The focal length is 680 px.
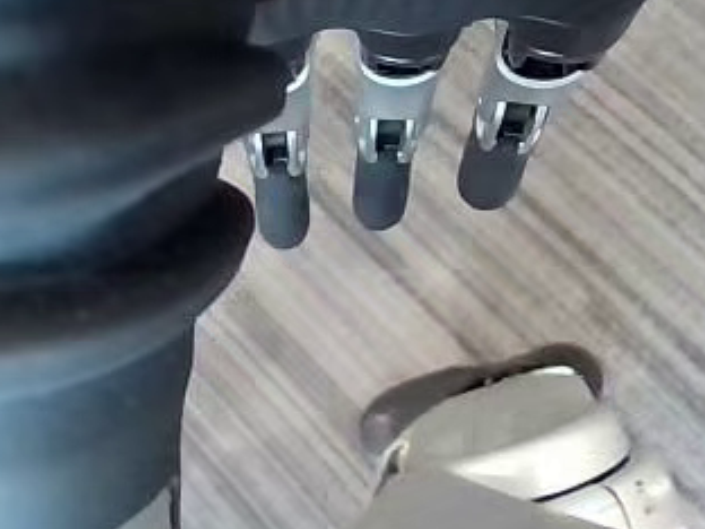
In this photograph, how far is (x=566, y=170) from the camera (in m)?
0.507

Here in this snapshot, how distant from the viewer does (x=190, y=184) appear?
0.206 feet

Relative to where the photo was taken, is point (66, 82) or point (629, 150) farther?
point (629, 150)

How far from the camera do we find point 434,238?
520 mm

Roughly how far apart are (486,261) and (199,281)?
0.464 m

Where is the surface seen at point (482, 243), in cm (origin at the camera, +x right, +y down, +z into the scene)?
(9.5, -1.6, 51.5)

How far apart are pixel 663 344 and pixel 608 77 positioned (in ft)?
0.634

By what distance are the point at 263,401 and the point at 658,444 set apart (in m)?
0.289

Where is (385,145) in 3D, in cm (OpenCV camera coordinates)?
(0.9, -3.4, 19.4)

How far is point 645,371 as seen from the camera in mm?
501

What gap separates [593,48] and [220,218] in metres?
0.086

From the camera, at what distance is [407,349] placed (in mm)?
523

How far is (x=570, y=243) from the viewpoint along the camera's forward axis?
507 millimetres

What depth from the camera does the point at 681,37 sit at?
49.5cm

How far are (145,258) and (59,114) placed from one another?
0.016m

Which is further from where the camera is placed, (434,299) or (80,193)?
(434,299)

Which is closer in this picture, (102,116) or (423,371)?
(102,116)

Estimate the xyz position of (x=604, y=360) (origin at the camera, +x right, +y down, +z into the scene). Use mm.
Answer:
(180, 69, 505)

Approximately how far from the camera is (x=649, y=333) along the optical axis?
0.500 m

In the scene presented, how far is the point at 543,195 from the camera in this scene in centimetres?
50.9
